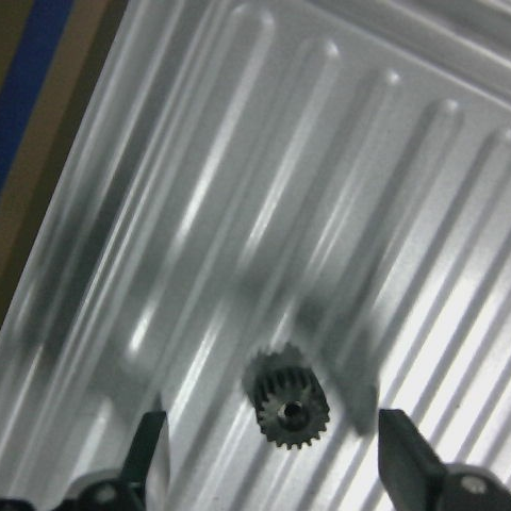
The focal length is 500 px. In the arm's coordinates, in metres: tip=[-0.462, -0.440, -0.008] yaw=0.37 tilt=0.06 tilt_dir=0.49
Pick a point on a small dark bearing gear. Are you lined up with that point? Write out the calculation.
Small dark bearing gear: at (289, 407)
Where the gripper would land: (271, 433)
Gap right in the picture ~ 0.005 m
Gap up in the picture ~ 0.012 m
Picture right, in the arm's axes = (cos(yaw), sin(yaw)) = (cos(0.37), sin(0.37)) = (0.932, 0.362)
Picture up, in the arm's axes = (-sin(yaw), cos(yaw)) = (-0.362, 0.932)
Move = gap right * picture right + gap up * picture up = 0.005 * (0.932, 0.362) + 0.012 * (-0.362, 0.932) = (0.000, 0.013) m
Goal = tip + move = (-0.462, -0.440) + (0.000, 0.013) = (-0.462, -0.427) m
Length of the move = sqrt(0.000**2 + 0.013**2) = 0.013 m
Lined up (within 0.02 m)? 0.013 < 0.02, so yes
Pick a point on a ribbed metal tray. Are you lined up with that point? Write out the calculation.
Ribbed metal tray: at (340, 192)
Where the gripper would land: (271, 433)
Gap right in the picture ~ 0.021 m
Gap up in the picture ~ 0.077 m
Picture right, in the arm's axes = (cos(yaw), sin(yaw)) = (cos(0.37), sin(0.37)) = (0.932, 0.362)
Picture up, in the arm's axes = (-sin(yaw), cos(yaw)) = (-0.362, 0.932)
Move = gap right * picture right + gap up * picture up = 0.021 * (0.932, 0.362) + 0.077 * (-0.362, 0.932) = (-0.008, 0.079) m
Goal = tip + move = (-0.462, -0.440) + (-0.008, 0.079) = (-0.470, -0.361) m
Length of the move = sqrt((-0.008)**2 + 0.079**2) = 0.079 m
Lined up (within 0.02 m)? 0.079 >= 0.02, so no
